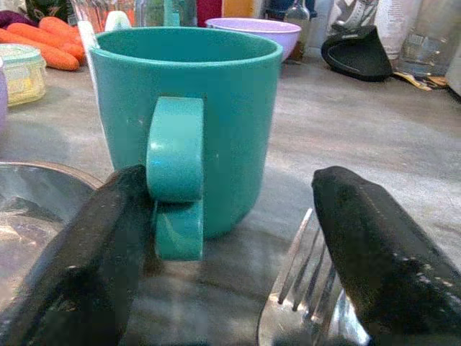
Could you tell me whether the teal mug seen at (x=186, y=94) would fit into a gap 3 cm wide? No
How far is the teal mug seen at (x=186, y=94) from me, looking through this camera, in centimetres? 9.4
